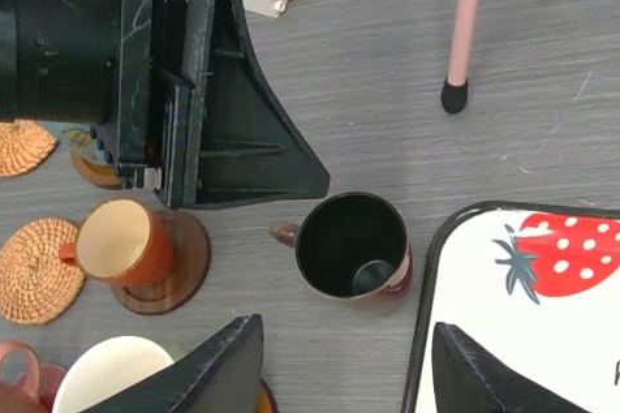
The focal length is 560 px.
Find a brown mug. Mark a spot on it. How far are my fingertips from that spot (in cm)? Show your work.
Where the fingertips would meet: at (342, 334), depth ≈ 14.9 cm
Brown mug: at (121, 248), depth ≈ 39.9 cm
Forward = object depth − fingertip depth = 39.9 − 14.9 = 25.0 cm
Right of the fingertips ≈ -16.2 cm
Down from the fingertips ≈ -3.3 cm
Straight-line distance = √(forward² + right² + down²) = √(25.0² + (-16.2)² + (-3.3)²) = 30.0 cm
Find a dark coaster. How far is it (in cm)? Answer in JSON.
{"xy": [149, 300], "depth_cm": 44.3}
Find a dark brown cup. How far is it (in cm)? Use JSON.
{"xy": [352, 242], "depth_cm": 37.9}
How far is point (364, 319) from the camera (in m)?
0.402
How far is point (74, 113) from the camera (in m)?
0.215
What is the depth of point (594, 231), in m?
0.370
